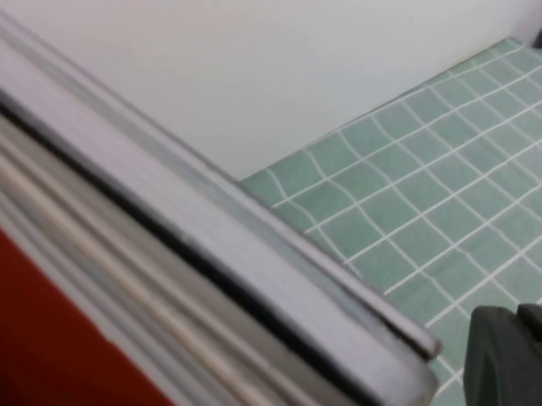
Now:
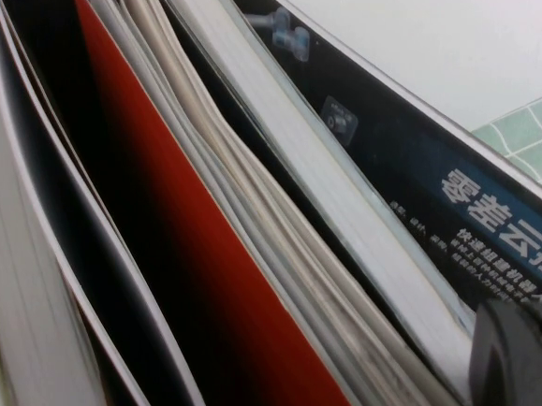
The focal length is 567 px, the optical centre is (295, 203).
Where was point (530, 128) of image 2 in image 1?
[344, 152]
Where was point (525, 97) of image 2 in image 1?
[336, 121]
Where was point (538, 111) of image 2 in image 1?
[350, 135]
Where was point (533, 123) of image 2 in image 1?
[346, 146]
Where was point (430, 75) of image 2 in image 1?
[234, 99]
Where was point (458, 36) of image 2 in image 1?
[259, 56]
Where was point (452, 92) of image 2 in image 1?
[262, 117]
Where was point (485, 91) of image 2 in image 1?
[296, 115]
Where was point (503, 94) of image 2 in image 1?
[314, 118]
